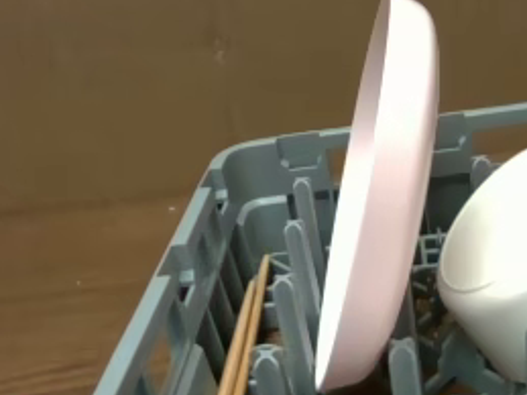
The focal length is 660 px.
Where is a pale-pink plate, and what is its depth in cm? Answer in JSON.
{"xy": [393, 127], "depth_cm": 22.2}
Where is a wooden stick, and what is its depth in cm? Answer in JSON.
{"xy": [243, 330], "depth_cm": 38.5}
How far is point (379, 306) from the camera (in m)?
0.233
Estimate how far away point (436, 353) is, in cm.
35.4
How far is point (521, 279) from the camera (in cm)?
27.1
